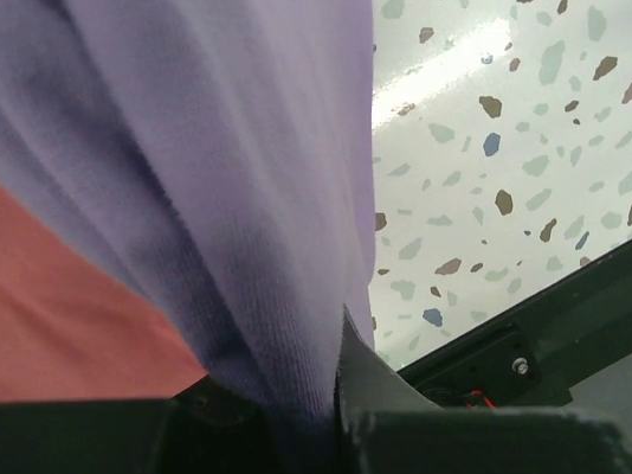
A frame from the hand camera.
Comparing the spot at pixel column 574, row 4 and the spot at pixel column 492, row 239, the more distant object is the spot at pixel column 492, row 239.
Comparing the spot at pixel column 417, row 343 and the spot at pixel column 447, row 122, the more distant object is the spot at pixel column 417, row 343.
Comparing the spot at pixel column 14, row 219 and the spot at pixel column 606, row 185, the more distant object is the spot at pixel column 606, row 185.
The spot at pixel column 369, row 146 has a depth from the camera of 28.8 cm.
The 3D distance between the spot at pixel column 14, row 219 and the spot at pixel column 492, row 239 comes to 30.7 cm.
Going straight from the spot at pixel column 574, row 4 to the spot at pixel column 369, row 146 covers 15.5 cm.
